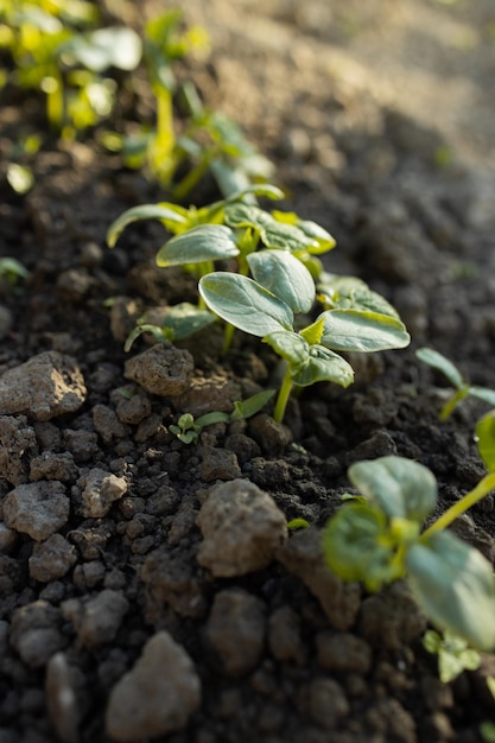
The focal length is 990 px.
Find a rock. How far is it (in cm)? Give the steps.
Location: (154, 693)
Opposite edges: (122, 741), (183, 648)
Apparent size = √((183 − 122)² + (741 − 648)²) = 111 px
True size ≈ 3.8 cm
Distance = focal length × true size ÷ apparent size = 990 × 3.8 ÷ 111 = 33.9 cm
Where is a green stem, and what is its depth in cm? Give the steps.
Location: (283, 397)
Opposite edges: (277, 421), (290, 367)
Apparent size = √((290 − 277)² + (421 − 367)²) = 56 px
True size ≈ 2.4 cm
Distance = focal length × true size ÷ apparent size = 990 × 2.4 ÷ 56 = 42.4 cm
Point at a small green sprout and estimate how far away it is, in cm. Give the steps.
Location: (278, 321)
Opposite edges: (207, 275), (401, 347)
Apparent size = √((401 − 207)² + (347 − 275)²) = 207 px
True size ≈ 8.1 cm
Distance = focal length × true size ÷ apparent size = 990 × 8.1 ÷ 207 = 38.7 cm
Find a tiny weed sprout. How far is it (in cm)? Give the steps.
Location: (239, 412)
Opposite edges: (171, 432), (273, 394)
Apparent size = √((273 − 171)² + (432 − 394)²) = 109 px
True size ≈ 4.7 cm
Distance = focal length × true size ÷ apparent size = 990 × 4.7 ÷ 109 = 42.7 cm
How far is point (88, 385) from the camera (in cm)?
44.5
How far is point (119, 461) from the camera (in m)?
0.417
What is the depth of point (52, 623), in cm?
37.0
